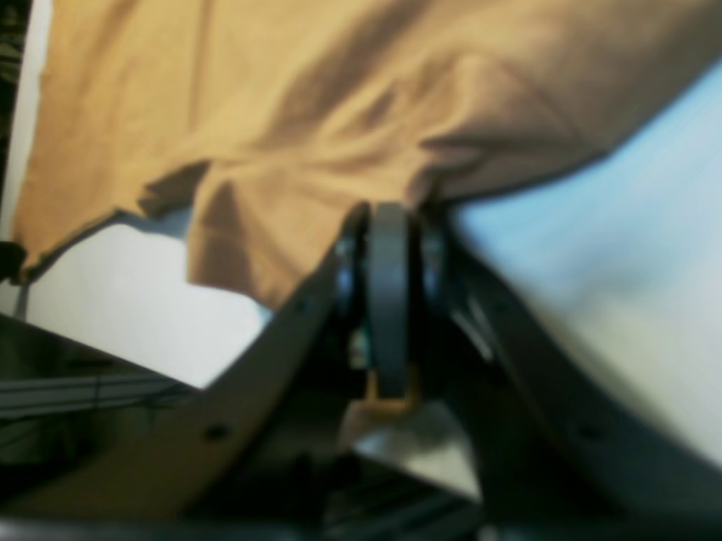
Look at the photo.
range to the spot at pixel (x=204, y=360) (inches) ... 9.3
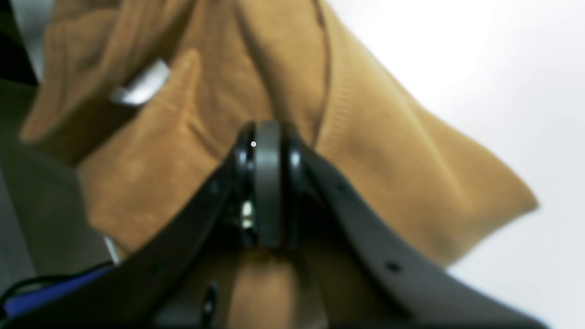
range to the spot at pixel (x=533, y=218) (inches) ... 5.5
